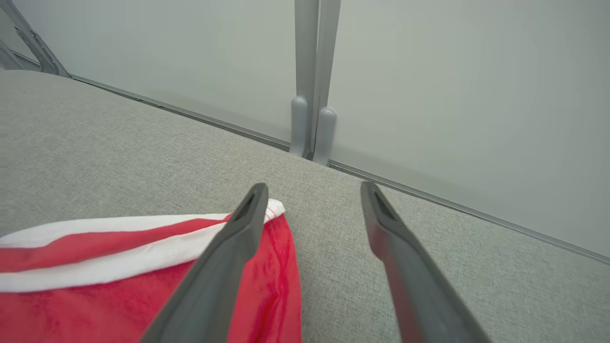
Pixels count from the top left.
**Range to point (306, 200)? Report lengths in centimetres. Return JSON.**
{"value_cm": 24.2}

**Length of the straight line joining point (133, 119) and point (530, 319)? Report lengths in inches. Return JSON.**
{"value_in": 18.4}

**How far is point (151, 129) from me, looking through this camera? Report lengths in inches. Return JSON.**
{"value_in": 11.4}

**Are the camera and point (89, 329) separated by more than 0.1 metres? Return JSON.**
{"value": true}

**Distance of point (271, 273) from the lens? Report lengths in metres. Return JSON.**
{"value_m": 0.187}

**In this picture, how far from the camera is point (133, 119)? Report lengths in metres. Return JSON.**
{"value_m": 0.302}

